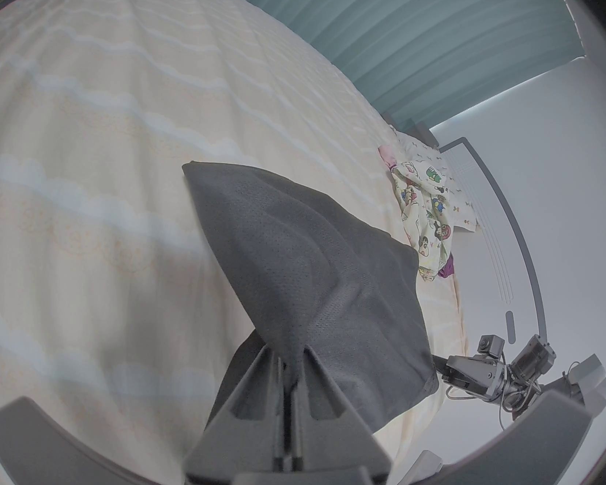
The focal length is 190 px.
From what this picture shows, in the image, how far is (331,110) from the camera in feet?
1.146

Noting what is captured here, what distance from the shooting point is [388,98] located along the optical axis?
119.8 cm

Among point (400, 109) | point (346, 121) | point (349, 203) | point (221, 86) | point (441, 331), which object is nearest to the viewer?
point (221, 86)

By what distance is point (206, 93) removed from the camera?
0.423ft

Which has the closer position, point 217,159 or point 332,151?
point 217,159

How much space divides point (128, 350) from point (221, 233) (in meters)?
0.074

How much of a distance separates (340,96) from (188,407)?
676 mm

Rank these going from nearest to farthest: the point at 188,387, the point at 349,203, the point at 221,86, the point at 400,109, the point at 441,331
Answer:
the point at 188,387 < the point at 221,86 < the point at 349,203 < the point at 441,331 < the point at 400,109

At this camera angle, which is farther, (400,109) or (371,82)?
(400,109)

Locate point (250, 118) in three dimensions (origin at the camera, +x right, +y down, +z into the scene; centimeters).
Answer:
(-4.8, -12.0, 15.9)

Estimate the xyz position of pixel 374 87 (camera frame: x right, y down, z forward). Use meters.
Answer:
(0.547, -1.138, 1.125)

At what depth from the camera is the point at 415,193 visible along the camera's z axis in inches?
16.18

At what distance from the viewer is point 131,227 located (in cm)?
7.2

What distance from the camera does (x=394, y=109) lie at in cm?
128.3

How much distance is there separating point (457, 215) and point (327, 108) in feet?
2.958

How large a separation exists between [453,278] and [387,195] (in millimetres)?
794

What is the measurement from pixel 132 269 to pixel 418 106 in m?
1.889

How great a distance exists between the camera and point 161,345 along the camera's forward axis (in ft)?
0.219

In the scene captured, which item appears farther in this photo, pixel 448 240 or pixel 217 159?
pixel 448 240

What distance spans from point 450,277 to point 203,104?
3.522 feet

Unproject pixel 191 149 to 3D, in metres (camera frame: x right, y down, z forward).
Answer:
(-0.074, -0.064, 0.108)

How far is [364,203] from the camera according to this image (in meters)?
0.282

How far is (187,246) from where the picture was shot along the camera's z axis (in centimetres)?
9.1
